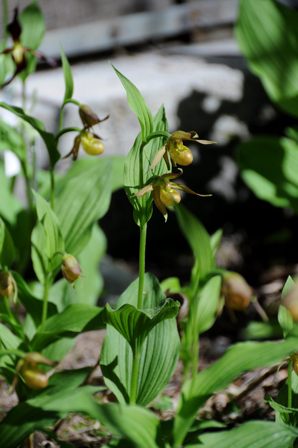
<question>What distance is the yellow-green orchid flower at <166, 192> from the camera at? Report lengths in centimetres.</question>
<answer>50.1</answer>
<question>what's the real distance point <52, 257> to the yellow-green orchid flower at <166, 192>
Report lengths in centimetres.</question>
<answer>16.2</answer>
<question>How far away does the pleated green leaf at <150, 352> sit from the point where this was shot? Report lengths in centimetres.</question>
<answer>57.8</answer>
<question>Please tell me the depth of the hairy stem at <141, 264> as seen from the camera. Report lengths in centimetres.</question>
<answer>52.2</answer>
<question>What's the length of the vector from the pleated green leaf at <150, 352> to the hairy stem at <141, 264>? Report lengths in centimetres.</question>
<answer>10.4</answer>
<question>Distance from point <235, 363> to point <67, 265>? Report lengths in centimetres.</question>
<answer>17.6</answer>
